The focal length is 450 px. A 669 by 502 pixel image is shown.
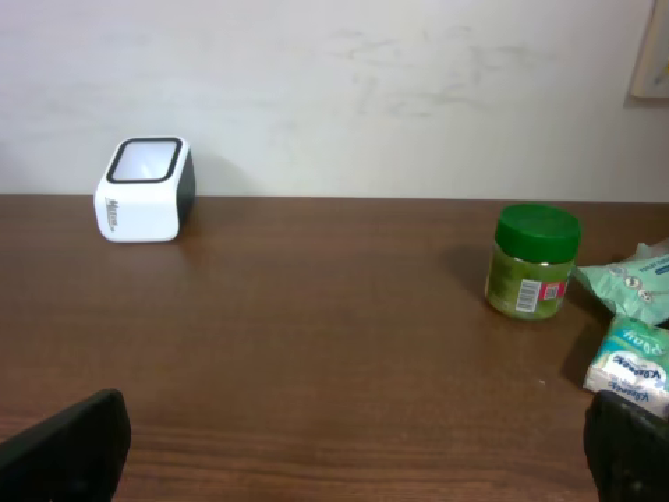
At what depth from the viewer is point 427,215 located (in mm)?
578

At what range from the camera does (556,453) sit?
0.906 ft

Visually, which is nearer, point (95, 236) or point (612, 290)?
point (612, 290)

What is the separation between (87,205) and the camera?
624 mm

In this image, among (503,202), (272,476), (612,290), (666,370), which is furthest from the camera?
(503,202)

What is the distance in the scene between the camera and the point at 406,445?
0.29 meters

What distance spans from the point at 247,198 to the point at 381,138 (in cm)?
20.2

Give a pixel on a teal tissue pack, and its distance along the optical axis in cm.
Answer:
(636,364), 29.9 cm

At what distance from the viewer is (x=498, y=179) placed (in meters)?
0.61

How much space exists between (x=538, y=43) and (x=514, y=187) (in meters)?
0.18

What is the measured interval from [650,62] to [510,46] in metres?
0.17

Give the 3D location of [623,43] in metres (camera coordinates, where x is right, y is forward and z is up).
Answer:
(0.342, 0.516, 0.245)

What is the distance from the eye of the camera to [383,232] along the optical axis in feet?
1.77

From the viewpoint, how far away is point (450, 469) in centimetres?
27.0

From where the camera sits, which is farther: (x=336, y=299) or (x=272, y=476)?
(x=336, y=299)

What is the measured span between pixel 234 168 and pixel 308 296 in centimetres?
27.3

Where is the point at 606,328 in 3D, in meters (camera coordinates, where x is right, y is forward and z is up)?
(0.234, 0.378, -0.066)

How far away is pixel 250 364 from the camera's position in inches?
13.87

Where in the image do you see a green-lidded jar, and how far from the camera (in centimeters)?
[531, 262], 35.5 centimeters
